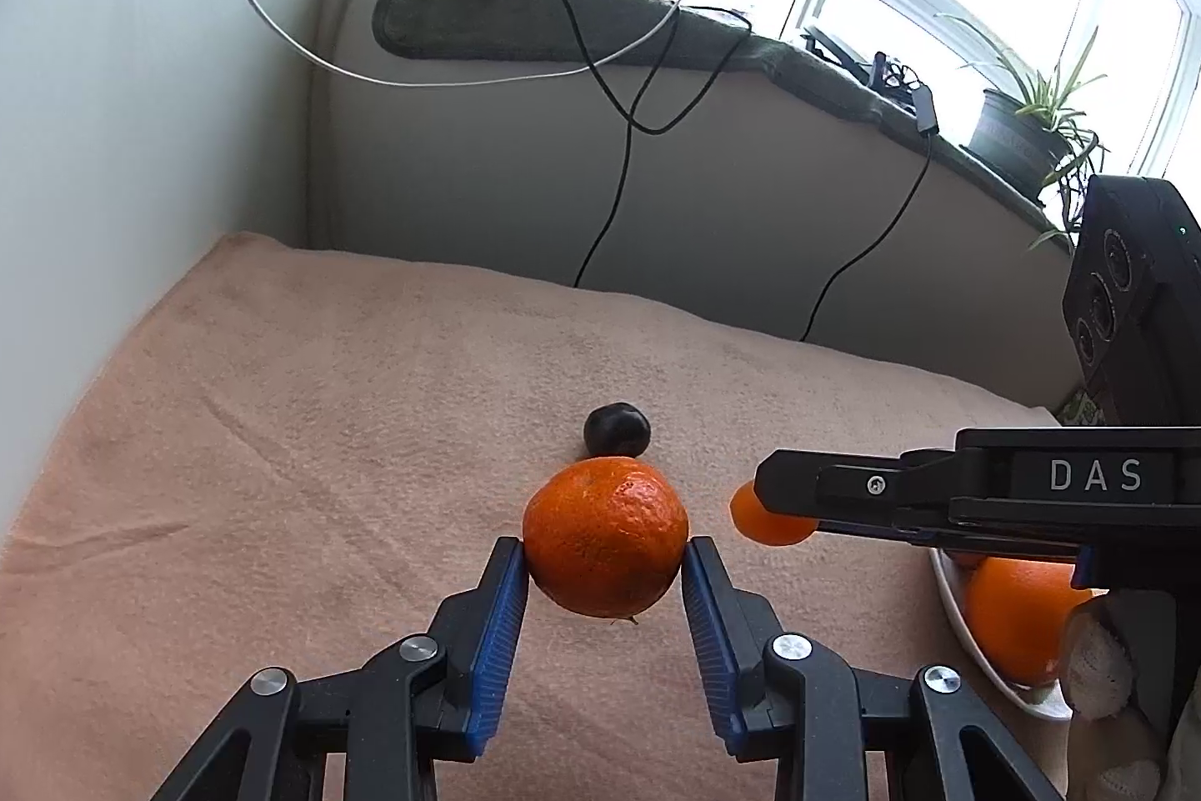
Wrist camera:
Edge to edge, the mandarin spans 38 mm.
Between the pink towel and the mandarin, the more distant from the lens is the pink towel.
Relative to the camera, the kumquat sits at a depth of 148 mm.
